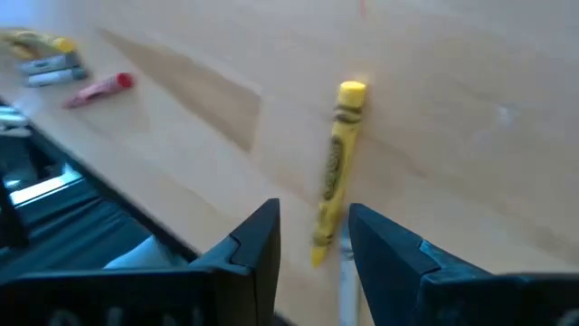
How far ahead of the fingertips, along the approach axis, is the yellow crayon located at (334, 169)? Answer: 14 millimetres
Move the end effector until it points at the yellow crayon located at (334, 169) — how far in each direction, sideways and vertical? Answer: right: 5 millimetres, up: 12 millimetres
